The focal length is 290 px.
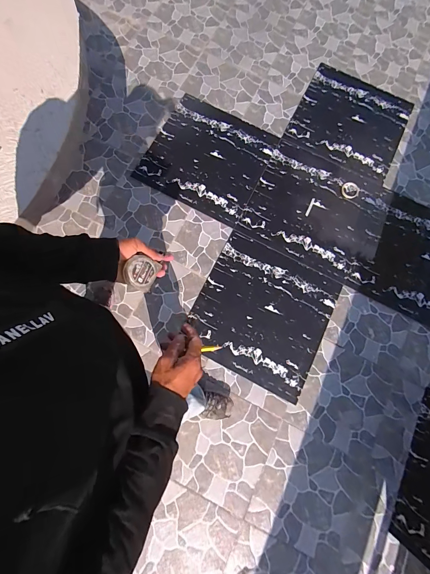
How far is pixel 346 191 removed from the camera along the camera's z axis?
4.876ft

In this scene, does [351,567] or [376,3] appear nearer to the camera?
[351,567]

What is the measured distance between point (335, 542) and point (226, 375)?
743mm

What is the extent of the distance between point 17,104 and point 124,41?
4.175 ft

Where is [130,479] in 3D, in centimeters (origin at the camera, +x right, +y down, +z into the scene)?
(-10.6, 23.3, 39.2)

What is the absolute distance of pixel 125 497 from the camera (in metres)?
0.383

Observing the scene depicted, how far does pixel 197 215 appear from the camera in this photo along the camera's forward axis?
1.424 metres

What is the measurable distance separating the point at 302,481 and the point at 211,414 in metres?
0.481

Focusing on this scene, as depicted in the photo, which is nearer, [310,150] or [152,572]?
[152,572]

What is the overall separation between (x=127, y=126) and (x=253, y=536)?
1.942 metres

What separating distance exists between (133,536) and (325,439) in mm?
1180

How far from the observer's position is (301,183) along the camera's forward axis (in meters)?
1.465

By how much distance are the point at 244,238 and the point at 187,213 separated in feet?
1.034

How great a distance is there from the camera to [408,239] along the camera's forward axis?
1.461 metres

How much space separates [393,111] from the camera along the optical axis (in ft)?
5.014

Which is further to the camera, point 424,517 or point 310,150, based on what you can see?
point 310,150

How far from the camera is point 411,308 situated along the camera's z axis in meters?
1.435

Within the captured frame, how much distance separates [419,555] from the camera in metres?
1.206

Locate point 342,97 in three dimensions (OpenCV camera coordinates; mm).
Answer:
(717, -1074, 1526)

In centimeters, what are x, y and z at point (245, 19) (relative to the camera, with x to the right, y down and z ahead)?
(17.9, -159.4, 153.2)

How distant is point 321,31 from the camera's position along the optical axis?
1.548m
